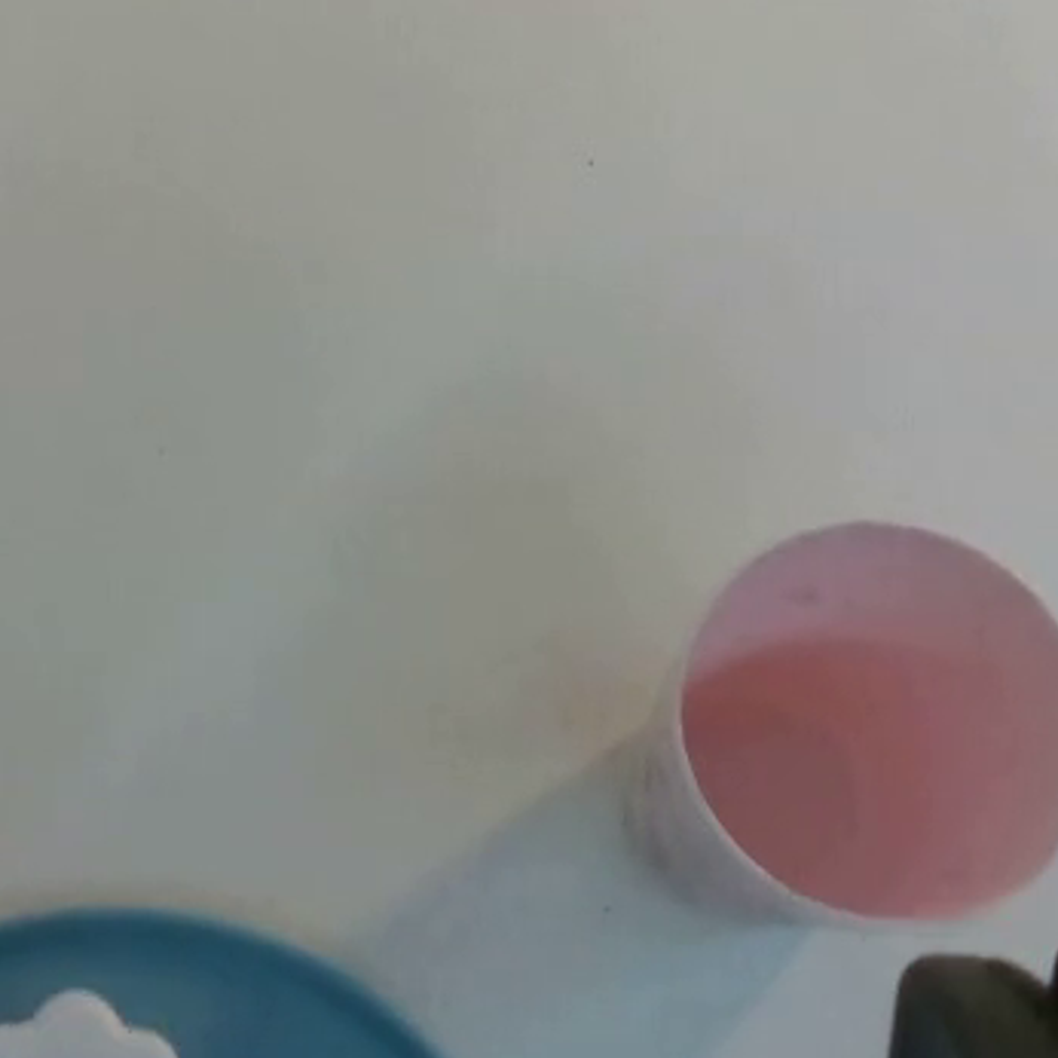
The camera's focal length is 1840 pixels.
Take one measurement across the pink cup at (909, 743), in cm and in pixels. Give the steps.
True size ~ 7.7 cm
Endpoints: (725, 589), (1051, 862)
Size in pixels = sqrt((1051 - 725)**2 + (862 - 589)**2) = 425 px
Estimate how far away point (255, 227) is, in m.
0.466
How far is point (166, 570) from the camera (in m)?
0.440
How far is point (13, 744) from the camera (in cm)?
42.8
